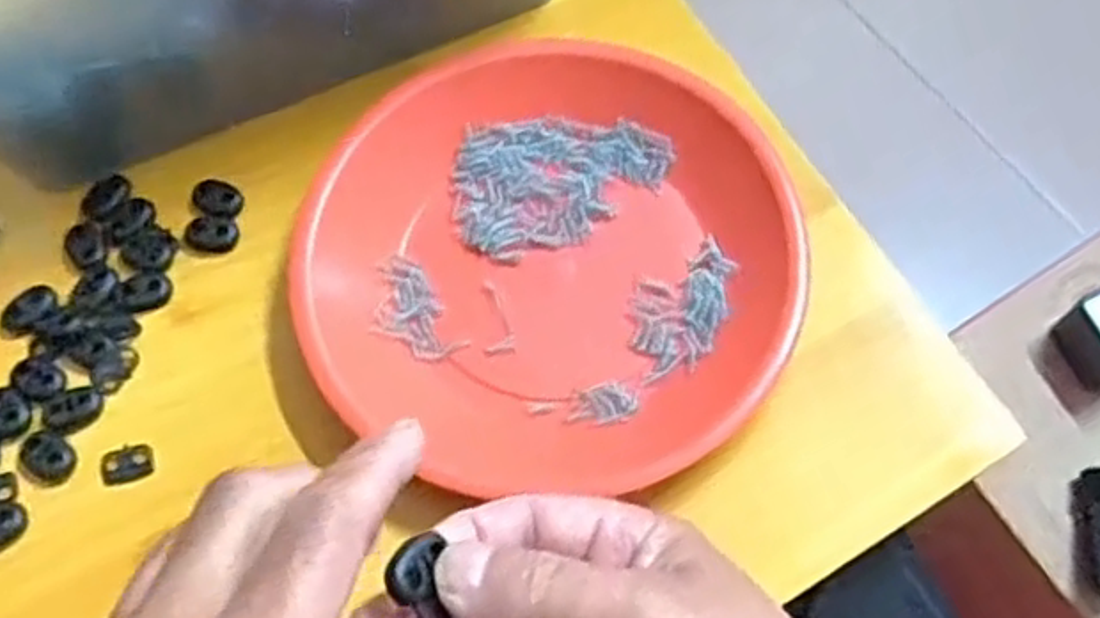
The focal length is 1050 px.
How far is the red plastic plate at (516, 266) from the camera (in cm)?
42.1
